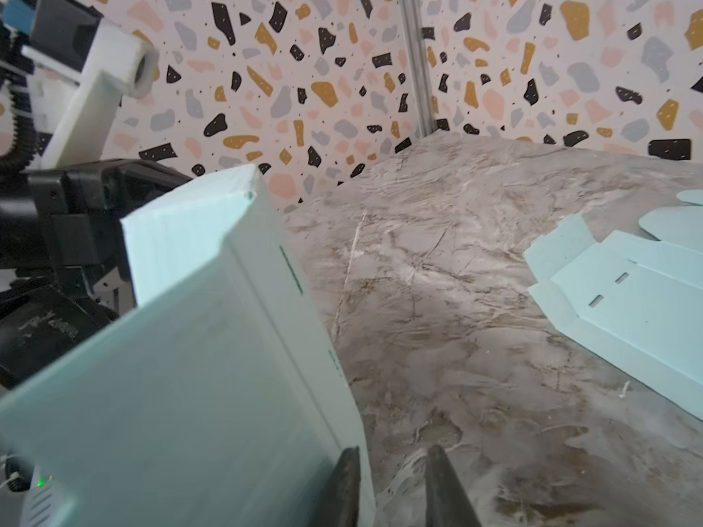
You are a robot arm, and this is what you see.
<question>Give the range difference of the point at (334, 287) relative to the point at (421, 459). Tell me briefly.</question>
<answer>Depth-wise, the point at (334, 287) exceeds the point at (421, 459) by 211 mm.</answer>
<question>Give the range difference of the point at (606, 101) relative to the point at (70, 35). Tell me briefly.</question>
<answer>Depth-wise, the point at (606, 101) exceeds the point at (70, 35) by 318 mm.</answer>
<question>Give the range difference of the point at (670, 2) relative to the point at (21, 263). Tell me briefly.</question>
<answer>Depth-wise, the point at (670, 2) exceeds the point at (21, 263) by 181 mm.</answer>
